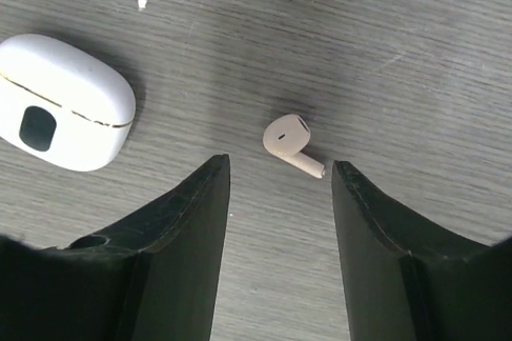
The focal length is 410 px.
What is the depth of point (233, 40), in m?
0.15
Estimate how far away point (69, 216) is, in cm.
19.1
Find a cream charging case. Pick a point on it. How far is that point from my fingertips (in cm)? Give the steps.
Where the fingertips would meet: pixel (278, 170), depth ~ 14.9 cm
Cream charging case: pixel (55, 100), depth ~ 14.3 cm
Forward = object depth - fingertip depth = 14.3 - 14.9 = -0.6 cm
Right of the fingertips ~ -7.8 cm
Down from the fingertips ~ -2.5 cm
Total distance = sqrt(forward**2 + right**2 + down**2) = sqrt((-0.6)**2 + (-7.8)**2 + (-2.5)**2) = 8.2 cm
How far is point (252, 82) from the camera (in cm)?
16.1
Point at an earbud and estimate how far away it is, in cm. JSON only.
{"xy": [288, 134], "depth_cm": 16.0}
